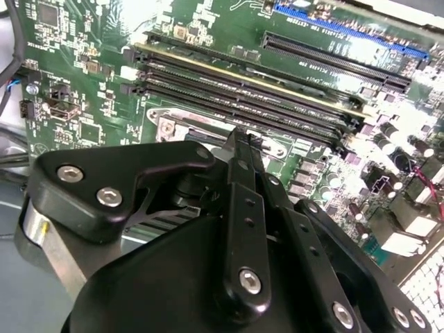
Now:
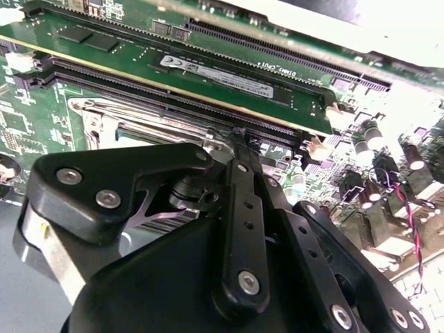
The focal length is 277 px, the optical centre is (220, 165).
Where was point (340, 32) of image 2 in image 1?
[408, 15]
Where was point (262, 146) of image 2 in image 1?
[304, 147]
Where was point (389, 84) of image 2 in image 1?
[404, 87]
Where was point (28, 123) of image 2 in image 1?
[102, 133]
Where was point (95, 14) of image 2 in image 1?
[190, 42]
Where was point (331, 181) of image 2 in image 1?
[359, 178]
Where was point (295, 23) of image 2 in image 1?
[385, 10]
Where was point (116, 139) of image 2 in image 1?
hidden
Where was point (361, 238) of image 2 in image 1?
[391, 225]
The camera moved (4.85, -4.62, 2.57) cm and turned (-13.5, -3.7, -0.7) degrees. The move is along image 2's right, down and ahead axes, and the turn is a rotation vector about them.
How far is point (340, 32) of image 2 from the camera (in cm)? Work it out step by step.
Same point in image 1: (408, 15)
Lens distortion: small
With the camera's turn undone = (408, 15) rotated by (13.5, 3.7, 0.7) degrees = (478, -93)
Shift in x = 478 - 340 = 138 px
Pixels from centre = 478 - 220 = 258 px
Depth = (focal length * move right - pixels from centre * move ahead) / shift = (277 * 4.85 - 258 * 2.57) / 138 = (1343.45 - 663.06) / 138 = 680.39 / 138 = 4.9 cm
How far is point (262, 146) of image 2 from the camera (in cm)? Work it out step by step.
Same point in image 1: (304, 147)
Lens distortion: small
With the camera's turn undone = (304, 147) rotated by (13.5, 3.7, 0.7) degrees = (329, 79)
Shift in x = 329 - 262 = 67 px
Pixels from centre = 329 - 220 = 109 px
Depth = (focal length * move right - pixels from centre * move ahead) / shift = (277 * 4.85 - 109 * 2.57) / 67 = (1343.45 - 280.13) / 67 = 1063.32 / 67 = 15.9 cm
